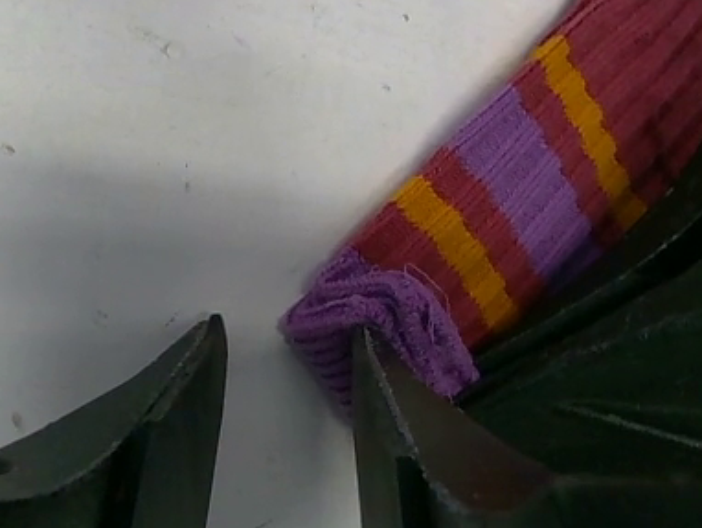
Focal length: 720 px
Point <186, 466> — depth? In m, please. Return JSON.
Answer: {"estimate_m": 0.105}
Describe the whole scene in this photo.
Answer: A ribbed, striped piece of knitwear that looks like a sock lies on a scuffed white surface, with its purple end bunched up. Two dark gripper fingers reach in from the bottom, one of them touching the purple end. A dark, shiny, creased item lies along the right side.
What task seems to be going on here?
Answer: The gripper seems to be handling the purple end of a striped knitted item, perhaps to pick it up or open it.
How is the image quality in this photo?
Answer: The picture is somewhat soft and grainy, with shadows falling over parts of the white surface.
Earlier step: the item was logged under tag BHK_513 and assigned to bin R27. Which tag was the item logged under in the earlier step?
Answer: The item was logged under tag BHK_513.
